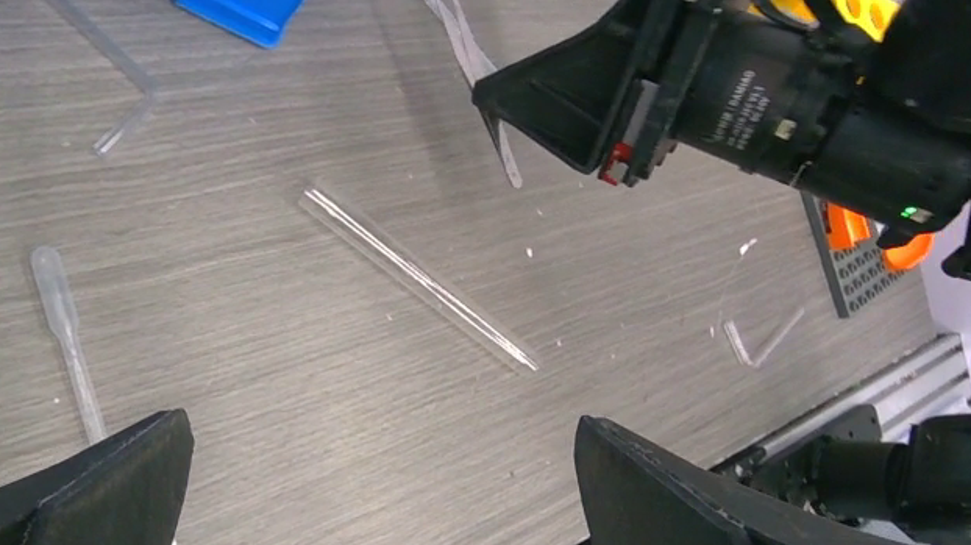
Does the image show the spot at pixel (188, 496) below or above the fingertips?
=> below
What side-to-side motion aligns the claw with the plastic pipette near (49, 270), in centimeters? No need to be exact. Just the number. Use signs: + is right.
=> -15
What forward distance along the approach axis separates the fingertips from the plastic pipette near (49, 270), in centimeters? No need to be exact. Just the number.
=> 13
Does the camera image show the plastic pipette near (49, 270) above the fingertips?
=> yes
